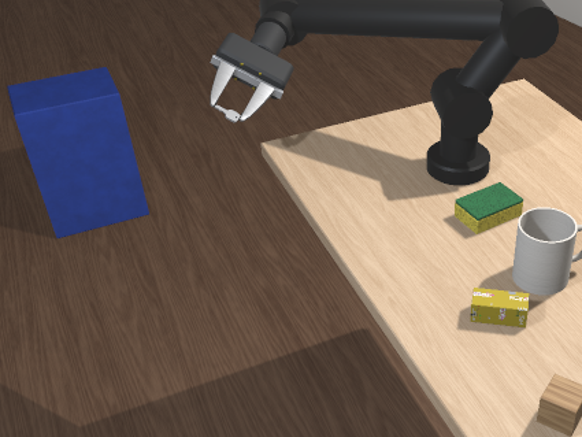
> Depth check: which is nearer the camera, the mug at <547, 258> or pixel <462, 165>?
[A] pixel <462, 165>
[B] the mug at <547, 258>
B
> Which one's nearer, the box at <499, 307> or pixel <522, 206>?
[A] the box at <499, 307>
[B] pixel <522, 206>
A
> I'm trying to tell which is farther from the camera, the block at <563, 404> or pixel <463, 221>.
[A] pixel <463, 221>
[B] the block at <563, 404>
A
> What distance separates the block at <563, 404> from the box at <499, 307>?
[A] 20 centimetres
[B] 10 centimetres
A
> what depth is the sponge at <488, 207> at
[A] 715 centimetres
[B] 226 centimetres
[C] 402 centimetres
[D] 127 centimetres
D
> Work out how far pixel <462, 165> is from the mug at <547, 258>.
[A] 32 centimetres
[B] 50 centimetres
A
